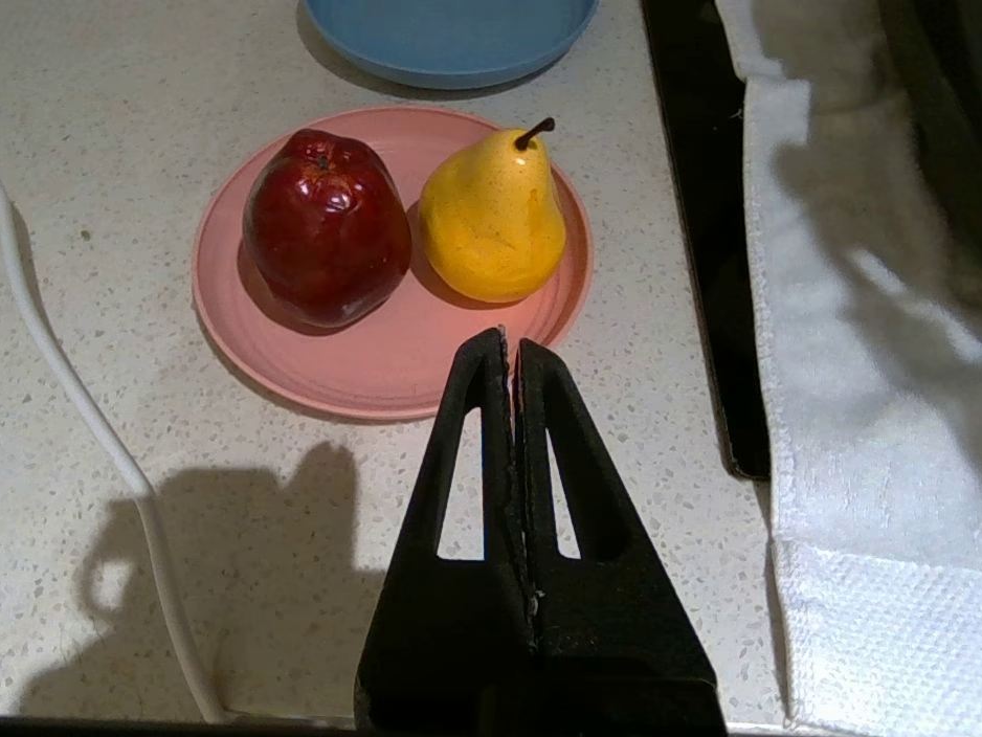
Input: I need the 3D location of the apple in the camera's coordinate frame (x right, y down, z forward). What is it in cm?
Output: (-4.2, -6.8, 26.6)
